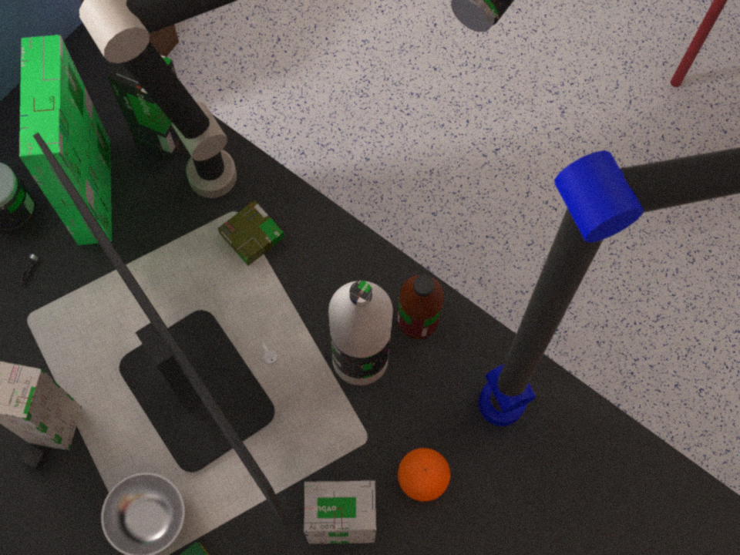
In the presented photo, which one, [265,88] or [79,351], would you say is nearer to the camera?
[79,351]

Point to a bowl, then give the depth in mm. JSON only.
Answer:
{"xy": [142, 514], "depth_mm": 1540}

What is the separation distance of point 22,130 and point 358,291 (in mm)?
515

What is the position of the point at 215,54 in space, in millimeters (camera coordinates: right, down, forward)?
(-404, -583, 2701)

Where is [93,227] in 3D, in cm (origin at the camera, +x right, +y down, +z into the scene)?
(-33.4, -6.0, 125.0)

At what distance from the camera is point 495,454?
1581mm

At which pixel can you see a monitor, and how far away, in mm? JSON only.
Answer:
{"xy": [210, 361], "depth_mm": 1617}

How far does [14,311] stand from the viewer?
1653mm

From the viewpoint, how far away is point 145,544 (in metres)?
1.519

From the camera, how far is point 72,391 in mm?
1608

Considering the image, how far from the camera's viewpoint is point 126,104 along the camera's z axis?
1628 millimetres

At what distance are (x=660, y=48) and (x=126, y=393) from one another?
177.8 cm

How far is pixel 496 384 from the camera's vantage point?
58.70 inches

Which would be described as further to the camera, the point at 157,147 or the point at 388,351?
the point at 157,147

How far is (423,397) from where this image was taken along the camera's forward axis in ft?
5.287

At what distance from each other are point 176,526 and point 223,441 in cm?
14.2

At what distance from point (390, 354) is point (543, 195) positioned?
3.494 feet

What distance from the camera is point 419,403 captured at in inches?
63.31

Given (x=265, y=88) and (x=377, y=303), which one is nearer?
(x=377, y=303)
